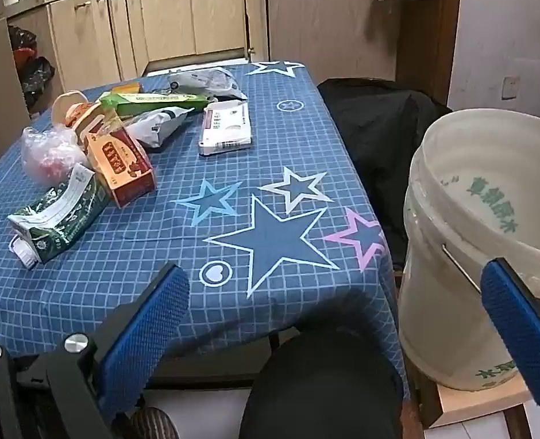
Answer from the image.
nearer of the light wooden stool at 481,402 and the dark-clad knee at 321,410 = dark-clad knee
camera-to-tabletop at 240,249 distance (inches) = 11.9
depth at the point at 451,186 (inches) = 15.5
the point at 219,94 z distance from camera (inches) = 20.7
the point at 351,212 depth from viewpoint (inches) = 12.8
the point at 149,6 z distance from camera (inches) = 86.0
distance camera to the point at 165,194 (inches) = 14.7
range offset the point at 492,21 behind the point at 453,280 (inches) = 24.0
